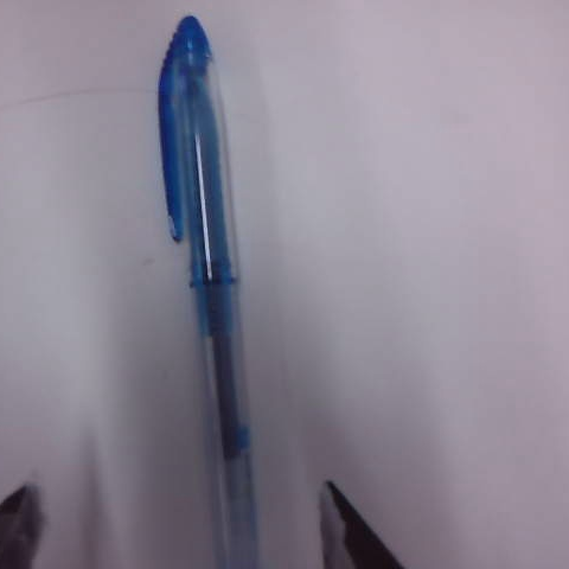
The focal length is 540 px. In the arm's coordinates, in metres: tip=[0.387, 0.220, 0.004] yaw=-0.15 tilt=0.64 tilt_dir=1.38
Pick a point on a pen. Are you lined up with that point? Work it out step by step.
Pen: pixel (218, 357)
Where the gripper would land, going straight down: (183, 436)
Error right in the image ≈ 0.009 m
Error up in the image ≈ 0.022 m
Image right, in the arm's axes = (cos(yaw), sin(yaw)) = (cos(-0.15), sin(-0.15)) = (0.989, -0.149)
Image up, in the arm's axes = (-sin(yaw), cos(yaw)) = (0.149, 0.989)
Move = error right × image right + error up × image up = 0.009 × (0.989, -0.149) + 0.022 × (0.149, 0.989) = (0.012, 0.020) m
Target = tip + move = (0.387, 0.220) + (0.012, 0.020) = (0.399, 0.240) m
Length of the move = √(0.012² + 0.020²) = 0.023 m
Lined up (within 0.02 m)? 0.023 ≥ 0.02, so no
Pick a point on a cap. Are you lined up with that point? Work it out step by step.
Cap: pixel (195, 155)
Where the gripper would land, going straight down: (183, 436)
Error right in the image ≈ 0.001 m
Error up in the image ≈ 0.074 m
Image right, in the arm's axes = (cos(yaw), sin(yaw)) = (cos(-0.15), sin(-0.15)) = (0.989, -0.149)
Image up, in the arm's axes = (-sin(yaw), cos(yaw)) = (0.149, 0.989)
Move = error right × image right + error up × image up = 0.001 × (0.989, -0.149) + 0.074 × (0.149, 0.989) = (0.012, 0.073) m
Target = tip + move = (0.387, 0.220) + (0.012, 0.073) = (0.399, 0.293) m
Length of the move = √(0.012² + 0.073²) = 0.074 m
Lined up (within 0.02 m)? 0.074 ≥ 0.02, so no
